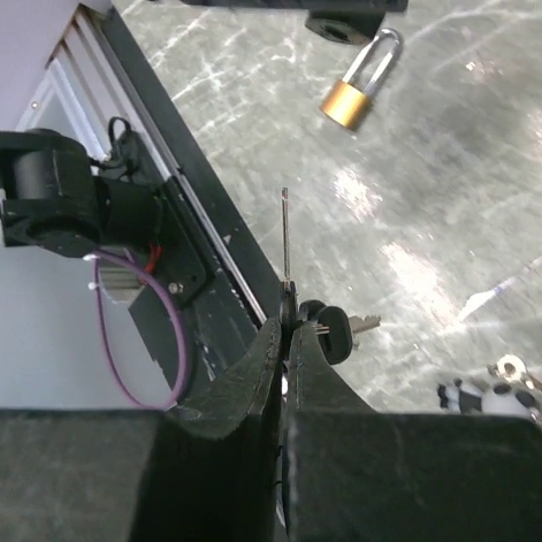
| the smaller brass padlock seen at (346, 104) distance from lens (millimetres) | 327 |
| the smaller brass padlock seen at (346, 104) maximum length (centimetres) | 7.4 |
